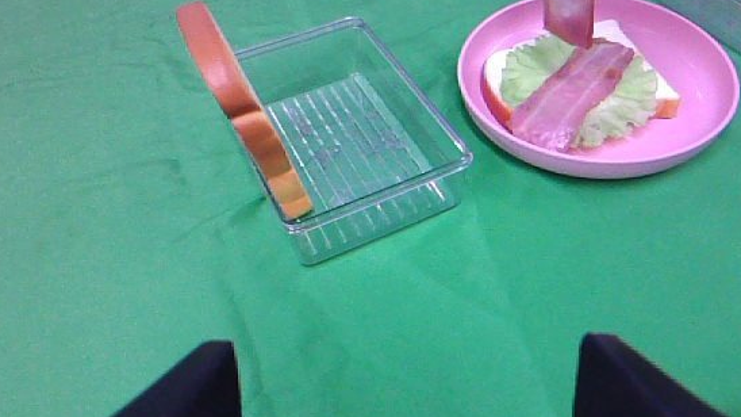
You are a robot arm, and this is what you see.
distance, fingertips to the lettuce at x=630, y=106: 42.3 cm
